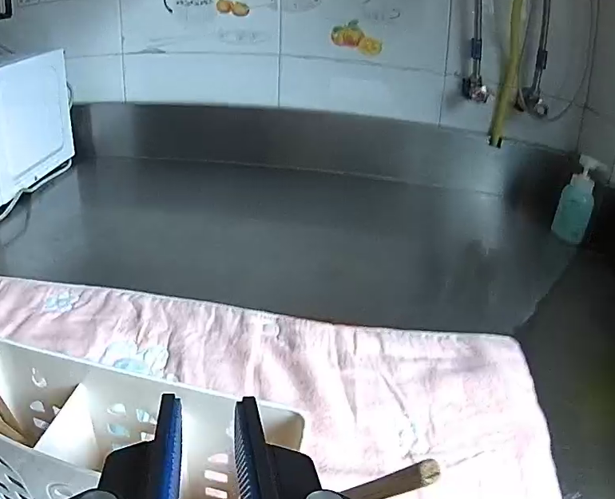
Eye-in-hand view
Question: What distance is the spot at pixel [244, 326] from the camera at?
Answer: about 20.0 inches

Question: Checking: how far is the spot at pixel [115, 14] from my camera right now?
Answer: about 34.9 inches

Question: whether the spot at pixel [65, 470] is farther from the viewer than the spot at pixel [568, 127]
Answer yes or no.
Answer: no

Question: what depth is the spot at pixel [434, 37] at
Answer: about 35.1 inches

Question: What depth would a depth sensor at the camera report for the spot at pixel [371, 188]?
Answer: about 37.4 inches

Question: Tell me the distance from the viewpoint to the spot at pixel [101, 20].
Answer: about 35.1 inches

